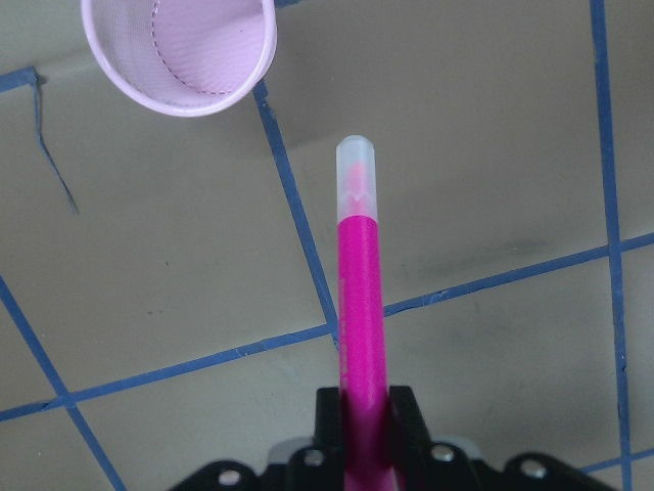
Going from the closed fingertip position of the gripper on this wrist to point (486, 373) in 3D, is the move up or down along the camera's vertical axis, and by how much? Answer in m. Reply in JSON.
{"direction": "down", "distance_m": 0.057}

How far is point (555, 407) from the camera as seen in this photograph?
443 mm

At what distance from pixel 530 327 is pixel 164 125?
13.28 inches

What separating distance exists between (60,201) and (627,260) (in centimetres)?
44.9

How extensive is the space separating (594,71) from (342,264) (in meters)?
0.283

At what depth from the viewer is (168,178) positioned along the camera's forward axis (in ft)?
1.135

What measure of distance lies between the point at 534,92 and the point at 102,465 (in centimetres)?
48.1

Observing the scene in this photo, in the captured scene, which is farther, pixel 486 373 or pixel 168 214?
pixel 486 373

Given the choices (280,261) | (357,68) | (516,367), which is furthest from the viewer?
(516,367)

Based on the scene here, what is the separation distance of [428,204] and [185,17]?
0.698 ft

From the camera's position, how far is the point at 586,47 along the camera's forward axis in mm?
332

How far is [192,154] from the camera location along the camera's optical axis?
0.341 metres

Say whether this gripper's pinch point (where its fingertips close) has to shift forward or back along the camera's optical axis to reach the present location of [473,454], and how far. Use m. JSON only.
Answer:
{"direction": "back", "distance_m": 0.043}

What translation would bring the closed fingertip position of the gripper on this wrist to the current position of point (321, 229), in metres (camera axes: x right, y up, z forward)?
(-0.018, 0.070, 0.207)

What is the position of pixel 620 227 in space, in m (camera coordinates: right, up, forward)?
(0.235, 0.014, 0.382)

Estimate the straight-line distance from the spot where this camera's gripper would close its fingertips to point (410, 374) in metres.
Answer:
0.272

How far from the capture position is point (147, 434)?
1.391 ft

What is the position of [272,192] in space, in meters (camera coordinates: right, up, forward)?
(-0.042, 0.039, 0.354)

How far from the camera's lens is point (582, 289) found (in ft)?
1.313

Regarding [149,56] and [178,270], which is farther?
[178,270]

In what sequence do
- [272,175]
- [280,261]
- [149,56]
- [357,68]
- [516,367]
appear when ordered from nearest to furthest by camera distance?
[149,56]
[357,68]
[272,175]
[280,261]
[516,367]

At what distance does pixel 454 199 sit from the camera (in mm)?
365

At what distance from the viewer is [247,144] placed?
341 millimetres

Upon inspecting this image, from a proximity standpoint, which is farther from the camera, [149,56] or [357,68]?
[357,68]

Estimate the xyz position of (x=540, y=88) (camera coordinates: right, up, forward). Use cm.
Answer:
(15.1, 11.2, 34.0)

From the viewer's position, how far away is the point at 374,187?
0.188 metres
